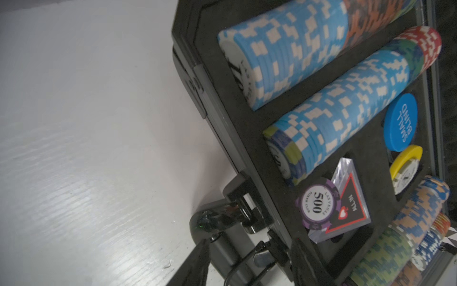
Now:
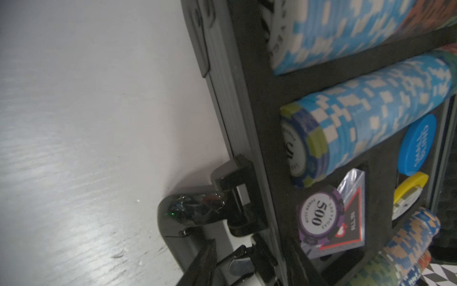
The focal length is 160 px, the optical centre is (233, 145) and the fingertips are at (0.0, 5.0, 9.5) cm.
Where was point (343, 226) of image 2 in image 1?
[344, 209]
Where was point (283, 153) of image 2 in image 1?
[273, 163]
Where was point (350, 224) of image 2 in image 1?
[351, 206]
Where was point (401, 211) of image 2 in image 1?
[403, 184]
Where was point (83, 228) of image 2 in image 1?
[140, 249]
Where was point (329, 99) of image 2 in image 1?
[298, 116]
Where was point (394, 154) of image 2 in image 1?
[378, 137]
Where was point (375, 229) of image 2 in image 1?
[378, 206]
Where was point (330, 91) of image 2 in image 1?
[299, 109]
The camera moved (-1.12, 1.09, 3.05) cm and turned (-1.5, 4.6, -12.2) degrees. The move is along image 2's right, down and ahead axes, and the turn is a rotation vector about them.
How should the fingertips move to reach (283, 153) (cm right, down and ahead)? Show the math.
Same point in image 1: (273, 163)
Lens distortion: small
Corrected for the turn = (273, 163) rotated by (1.5, -4.6, 12.2) degrees = (255, 165)
Disparity in x = 255 - 283 = -28 px
Pixels from centre = 255 - 233 = 22 px
Depth = (focal length * move right - pixels from centre * move ahead) / disparity = (160 * (-1.12) - 22 * 3.05) / (-28) = (-179.2 - 67.1) / (-28) = -246.3 / (-28) = 8.8 cm
Right of the camera = (x - centre x) * depth / focal length = (283 - 233) * 8.8 / 160 = 2.8 cm
Down from the camera = (y - centre y) * depth / focal length = (153 - 145) * 8.8 / 160 = 0.4 cm
Offset = (right, down, depth) - fingertips = (2.8, 0.4, 8.8) - (0.0, 5.0, 9.5) = (2.8, -4.6, -0.7) cm
Is that point where the fingertips would close? no
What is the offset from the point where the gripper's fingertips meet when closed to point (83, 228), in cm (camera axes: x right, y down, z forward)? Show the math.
Same point in image 1: (140, 249)
Lens distortion: small
Corrected for the turn = (140, 249) rotated by (1.5, -4.6, 12.2) degrees = (103, 225)
Disparity in x = 103 - 83 = 20 px
Pixels from centre = 103 - 233 = -130 px
Depth = (focal length * move right - pixels from centre * move ahead) / disparity = (160 * (-1.12) - (-130) * 3.05) / 20 = (-179.2 - (-396.5)) / 20 = 217.3 / 20 = 10.9 cm
Right of the camera ≈ -10.3 cm
Down from the camera ≈ 5.2 cm
Offset = (right, down, depth) - fingertips = (-10.3, 5.2, 10.9) - (0.0, 5.0, 9.5) = (-10.3, 0.2, 1.4) cm
Is that point where the fingertips would close? no
